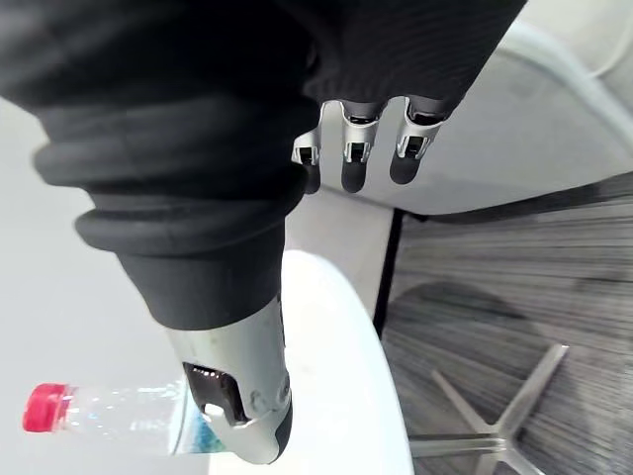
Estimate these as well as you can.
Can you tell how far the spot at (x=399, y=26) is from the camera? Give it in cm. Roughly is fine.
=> 7 cm
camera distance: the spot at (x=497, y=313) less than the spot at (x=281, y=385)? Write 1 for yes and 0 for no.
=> 0
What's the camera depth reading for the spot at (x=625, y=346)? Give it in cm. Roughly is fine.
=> 46 cm
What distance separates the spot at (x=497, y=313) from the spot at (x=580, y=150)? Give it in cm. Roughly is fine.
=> 39 cm
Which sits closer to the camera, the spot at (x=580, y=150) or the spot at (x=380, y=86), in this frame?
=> the spot at (x=380, y=86)
